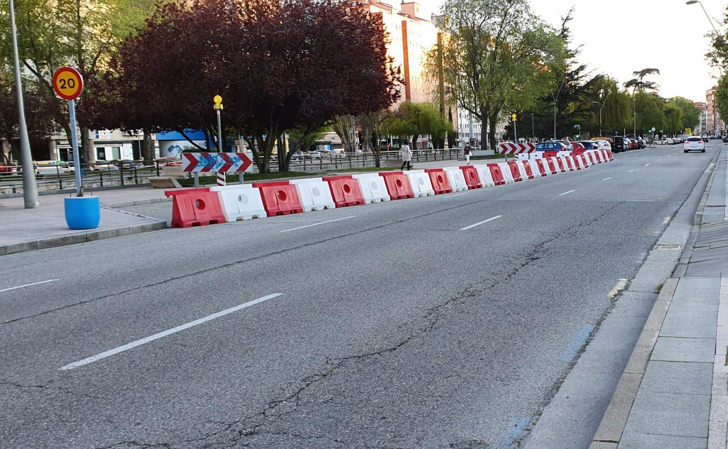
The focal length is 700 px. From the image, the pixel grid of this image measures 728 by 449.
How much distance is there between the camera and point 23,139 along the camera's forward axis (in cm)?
1958

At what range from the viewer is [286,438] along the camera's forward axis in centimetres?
386

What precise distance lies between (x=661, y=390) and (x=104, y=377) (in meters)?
3.66

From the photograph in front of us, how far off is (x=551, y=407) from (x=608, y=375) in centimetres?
78

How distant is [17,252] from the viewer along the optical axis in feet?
40.7

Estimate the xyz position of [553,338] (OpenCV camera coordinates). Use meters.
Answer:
(1.56, 0.94, 5.77)

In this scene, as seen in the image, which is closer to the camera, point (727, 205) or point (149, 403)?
point (149, 403)

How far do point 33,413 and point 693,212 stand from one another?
1405cm

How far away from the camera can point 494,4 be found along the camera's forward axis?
58.2 meters

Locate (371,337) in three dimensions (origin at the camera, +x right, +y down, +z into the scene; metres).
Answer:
(0.06, 0.93, 5.78)

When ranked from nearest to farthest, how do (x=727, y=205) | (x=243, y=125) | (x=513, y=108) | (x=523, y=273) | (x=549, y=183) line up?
(x=523, y=273) → (x=727, y=205) → (x=549, y=183) → (x=243, y=125) → (x=513, y=108)

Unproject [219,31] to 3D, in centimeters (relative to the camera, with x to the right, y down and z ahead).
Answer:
(-625, -834, 3036)

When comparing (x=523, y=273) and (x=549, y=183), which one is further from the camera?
(x=549, y=183)

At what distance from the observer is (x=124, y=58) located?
104ft

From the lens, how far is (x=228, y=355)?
533 centimetres

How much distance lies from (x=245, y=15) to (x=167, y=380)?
29.8 meters

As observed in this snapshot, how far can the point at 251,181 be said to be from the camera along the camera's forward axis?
29969 millimetres

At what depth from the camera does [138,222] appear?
1579cm

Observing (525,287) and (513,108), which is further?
(513,108)

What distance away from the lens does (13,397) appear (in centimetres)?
457

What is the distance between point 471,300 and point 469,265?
2.06 metres

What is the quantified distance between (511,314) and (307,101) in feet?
86.5

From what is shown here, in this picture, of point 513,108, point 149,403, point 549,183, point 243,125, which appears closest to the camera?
point 149,403
